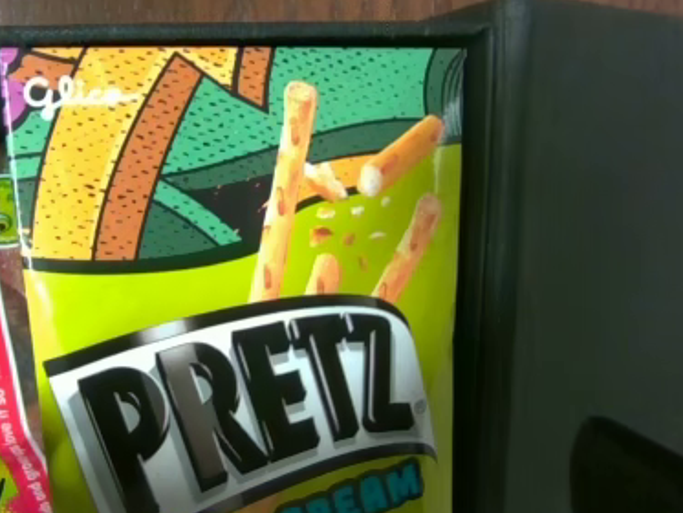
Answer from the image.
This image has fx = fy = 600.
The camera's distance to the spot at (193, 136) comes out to 92 millimeters.
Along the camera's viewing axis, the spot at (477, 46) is 105 millimeters out.
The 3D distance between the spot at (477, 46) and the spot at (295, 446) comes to 76 millimeters.
